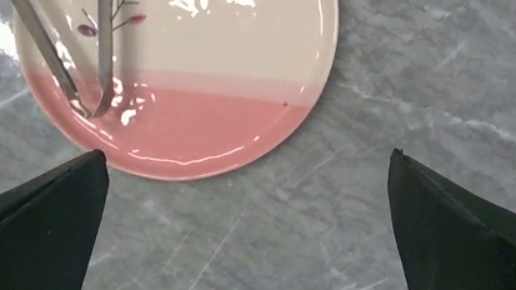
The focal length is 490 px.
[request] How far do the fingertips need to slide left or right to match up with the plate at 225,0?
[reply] left: 2.0 cm
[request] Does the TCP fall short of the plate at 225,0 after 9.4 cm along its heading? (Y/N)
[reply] Y
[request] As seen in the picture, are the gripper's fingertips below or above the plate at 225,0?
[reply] below
